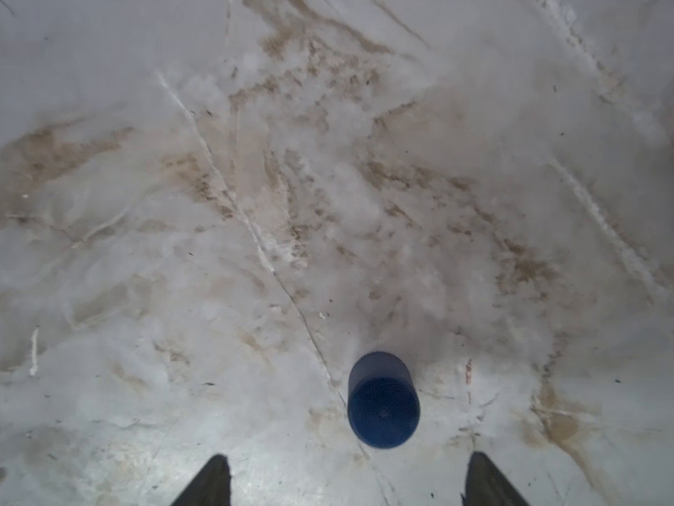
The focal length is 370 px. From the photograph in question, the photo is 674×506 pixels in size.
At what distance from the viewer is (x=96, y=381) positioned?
15.4 centimetres

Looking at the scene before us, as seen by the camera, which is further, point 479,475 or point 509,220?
point 509,220

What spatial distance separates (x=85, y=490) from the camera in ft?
0.505

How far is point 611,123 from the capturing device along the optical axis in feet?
0.467

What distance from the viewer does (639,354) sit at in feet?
0.465

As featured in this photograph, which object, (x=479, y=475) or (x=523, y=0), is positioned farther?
(x=523, y=0)

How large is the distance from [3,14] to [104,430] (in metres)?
0.163

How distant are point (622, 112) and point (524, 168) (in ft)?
0.140

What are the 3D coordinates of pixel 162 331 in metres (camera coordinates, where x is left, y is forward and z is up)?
(0.071, 0.153, -0.030)

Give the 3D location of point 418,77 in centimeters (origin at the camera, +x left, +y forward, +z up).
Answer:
(-3.2, 14.6, 6.4)

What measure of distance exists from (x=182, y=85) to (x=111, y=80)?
2.9 centimetres

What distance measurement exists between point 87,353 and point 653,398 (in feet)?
0.749

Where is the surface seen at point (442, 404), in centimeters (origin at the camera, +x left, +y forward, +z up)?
(-4.2, 14.6, -5.7)

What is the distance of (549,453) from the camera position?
0.472ft

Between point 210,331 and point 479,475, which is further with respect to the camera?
point 210,331

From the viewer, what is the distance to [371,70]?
148mm

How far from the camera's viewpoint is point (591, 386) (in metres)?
0.143

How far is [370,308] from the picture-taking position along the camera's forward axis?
0.485 ft

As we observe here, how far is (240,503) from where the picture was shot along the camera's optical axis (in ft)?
0.495

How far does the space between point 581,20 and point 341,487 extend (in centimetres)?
19.7

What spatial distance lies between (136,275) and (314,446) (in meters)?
0.097
